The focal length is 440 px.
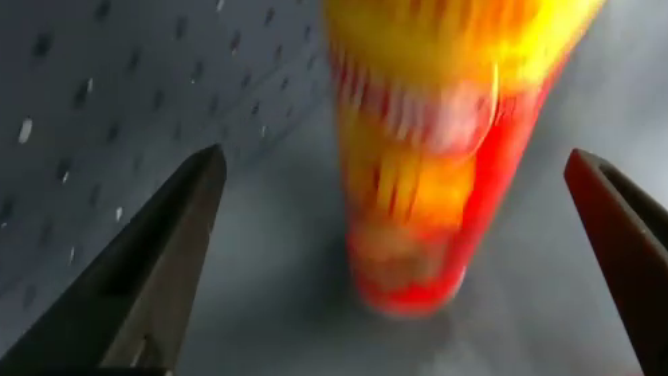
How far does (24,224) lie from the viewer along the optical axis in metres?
0.21

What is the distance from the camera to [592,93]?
302mm

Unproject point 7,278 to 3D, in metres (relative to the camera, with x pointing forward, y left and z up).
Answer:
(0.214, 0.152, -0.042)

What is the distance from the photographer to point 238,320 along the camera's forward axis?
0.24 m

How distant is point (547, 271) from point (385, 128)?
0.17m

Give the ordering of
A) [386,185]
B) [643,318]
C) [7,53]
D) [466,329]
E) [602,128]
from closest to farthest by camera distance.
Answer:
[643,318] < [386,185] < [7,53] < [466,329] < [602,128]

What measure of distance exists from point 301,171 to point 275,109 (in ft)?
0.15

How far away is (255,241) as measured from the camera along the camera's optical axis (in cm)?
26.7

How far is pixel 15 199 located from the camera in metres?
0.20

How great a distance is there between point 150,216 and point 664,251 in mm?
107

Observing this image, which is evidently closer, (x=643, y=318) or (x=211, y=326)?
(x=643, y=318)

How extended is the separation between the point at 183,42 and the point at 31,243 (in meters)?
0.12

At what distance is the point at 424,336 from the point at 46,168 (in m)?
0.20

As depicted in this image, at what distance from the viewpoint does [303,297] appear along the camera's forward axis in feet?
0.80

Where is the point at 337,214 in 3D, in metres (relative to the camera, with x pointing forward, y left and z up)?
(0.270, -0.003, -0.017)

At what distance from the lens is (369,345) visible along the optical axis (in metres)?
0.23

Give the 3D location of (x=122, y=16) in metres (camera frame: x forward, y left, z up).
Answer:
(0.195, 0.092, 0.075)

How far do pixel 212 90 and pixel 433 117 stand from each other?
0.590 feet

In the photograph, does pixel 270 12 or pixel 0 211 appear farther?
pixel 270 12

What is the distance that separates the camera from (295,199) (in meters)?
0.28

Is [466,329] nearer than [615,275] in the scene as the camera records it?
No

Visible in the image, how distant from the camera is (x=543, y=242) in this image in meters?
0.24

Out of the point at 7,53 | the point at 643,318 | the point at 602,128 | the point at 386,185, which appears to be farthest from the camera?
the point at 602,128
